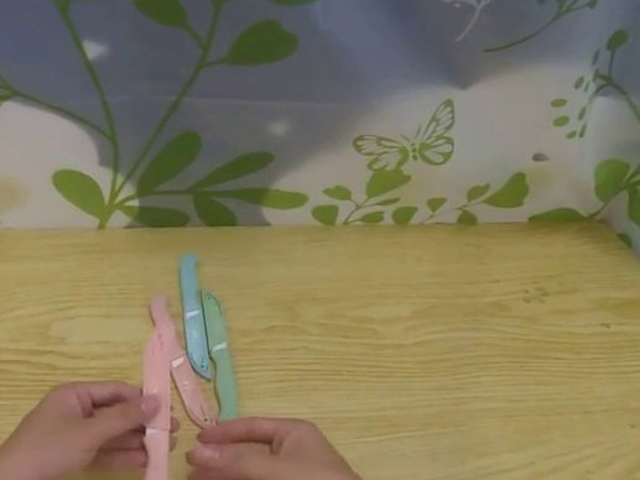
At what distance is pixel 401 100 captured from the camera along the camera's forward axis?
614 mm

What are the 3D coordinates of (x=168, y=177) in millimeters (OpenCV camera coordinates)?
(-158, -73, 637)

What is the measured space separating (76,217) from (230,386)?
0.278 metres

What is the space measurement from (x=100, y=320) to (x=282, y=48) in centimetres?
33.4

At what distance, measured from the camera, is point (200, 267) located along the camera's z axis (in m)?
0.681

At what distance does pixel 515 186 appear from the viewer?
2.505 feet

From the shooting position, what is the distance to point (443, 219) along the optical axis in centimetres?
79.3

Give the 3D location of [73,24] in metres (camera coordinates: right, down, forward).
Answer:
(-0.199, -0.196, 0.475)

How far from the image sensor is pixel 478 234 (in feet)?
2.631

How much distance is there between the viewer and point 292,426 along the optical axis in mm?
461

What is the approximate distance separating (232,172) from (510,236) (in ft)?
1.196

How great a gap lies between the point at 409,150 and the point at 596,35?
0.196 meters

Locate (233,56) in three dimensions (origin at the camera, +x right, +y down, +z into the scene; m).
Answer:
(-0.074, -0.177, 0.525)

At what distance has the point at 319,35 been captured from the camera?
525 mm

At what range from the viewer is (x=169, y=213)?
68.7cm

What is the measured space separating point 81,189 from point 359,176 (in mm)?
300

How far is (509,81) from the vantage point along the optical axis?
649 millimetres
